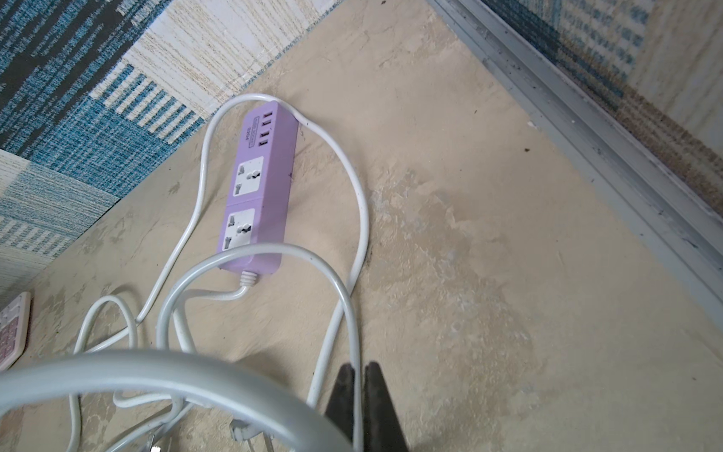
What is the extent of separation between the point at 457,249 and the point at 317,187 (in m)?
0.14

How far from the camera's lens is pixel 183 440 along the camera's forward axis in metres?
0.25

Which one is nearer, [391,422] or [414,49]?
[391,422]

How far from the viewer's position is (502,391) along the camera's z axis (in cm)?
15.9

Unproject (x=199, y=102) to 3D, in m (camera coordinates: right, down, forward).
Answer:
(-0.231, -0.164, 0.404)

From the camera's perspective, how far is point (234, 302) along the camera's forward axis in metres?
0.27

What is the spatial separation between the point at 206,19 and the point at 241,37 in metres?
0.04

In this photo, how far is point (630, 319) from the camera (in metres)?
0.14

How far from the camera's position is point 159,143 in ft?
1.42

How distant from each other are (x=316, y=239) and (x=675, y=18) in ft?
0.80

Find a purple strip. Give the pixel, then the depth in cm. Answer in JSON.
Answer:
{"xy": [255, 189], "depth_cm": 25.8}

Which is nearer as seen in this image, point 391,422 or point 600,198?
point 391,422

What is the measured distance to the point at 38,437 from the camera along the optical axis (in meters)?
0.36

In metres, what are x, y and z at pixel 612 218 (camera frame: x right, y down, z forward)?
(0.140, -0.004, 0.160)

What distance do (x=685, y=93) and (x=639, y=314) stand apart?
4.51 inches

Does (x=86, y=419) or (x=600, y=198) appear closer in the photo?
(x=600, y=198)

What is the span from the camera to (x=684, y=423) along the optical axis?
0.419ft

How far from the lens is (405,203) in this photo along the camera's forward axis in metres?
0.22
